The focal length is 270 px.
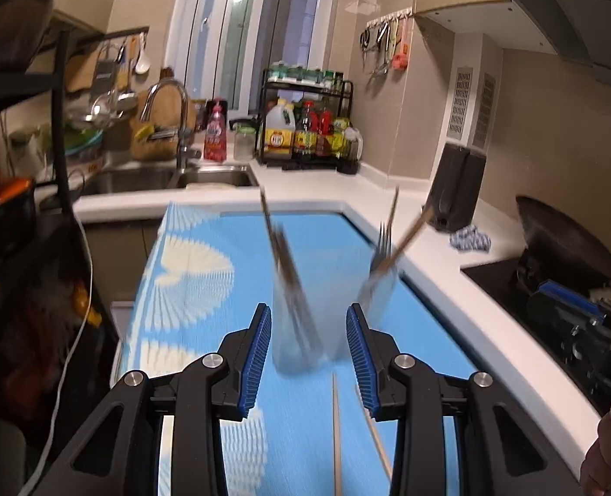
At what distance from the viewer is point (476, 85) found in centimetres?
68.7

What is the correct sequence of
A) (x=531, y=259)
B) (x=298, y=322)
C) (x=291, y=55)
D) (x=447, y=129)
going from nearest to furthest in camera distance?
(x=298, y=322) < (x=531, y=259) < (x=447, y=129) < (x=291, y=55)

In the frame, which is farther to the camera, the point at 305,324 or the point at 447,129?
the point at 447,129

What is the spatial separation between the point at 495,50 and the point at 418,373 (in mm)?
1181

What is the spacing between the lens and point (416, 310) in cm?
46.2

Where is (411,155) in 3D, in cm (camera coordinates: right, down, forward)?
(40.2, -34.9, 91.8)

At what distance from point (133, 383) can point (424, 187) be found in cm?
112.1

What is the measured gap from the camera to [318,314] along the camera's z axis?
29.0 centimetres

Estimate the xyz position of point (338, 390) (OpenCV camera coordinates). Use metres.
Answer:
(0.042, 0.185, 0.313)

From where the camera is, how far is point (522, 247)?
2.236ft

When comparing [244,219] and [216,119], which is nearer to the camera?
[244,219]

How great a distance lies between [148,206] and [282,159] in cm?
61.9

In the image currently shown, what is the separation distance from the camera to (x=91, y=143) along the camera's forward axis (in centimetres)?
76.3

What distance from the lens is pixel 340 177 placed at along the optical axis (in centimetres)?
105.2

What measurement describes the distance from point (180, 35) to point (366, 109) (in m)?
0.978

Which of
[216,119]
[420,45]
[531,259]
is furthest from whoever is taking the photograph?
[216,119]

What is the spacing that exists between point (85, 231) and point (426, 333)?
2.889 feet

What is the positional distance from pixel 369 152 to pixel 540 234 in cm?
77.7

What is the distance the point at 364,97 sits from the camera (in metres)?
1.007

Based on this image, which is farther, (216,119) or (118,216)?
(216,119)

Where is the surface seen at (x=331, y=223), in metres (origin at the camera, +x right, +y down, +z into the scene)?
(0.073, -0.067, 0.742)

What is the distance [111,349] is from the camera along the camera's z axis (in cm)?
70.6

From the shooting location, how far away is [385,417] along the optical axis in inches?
2.42
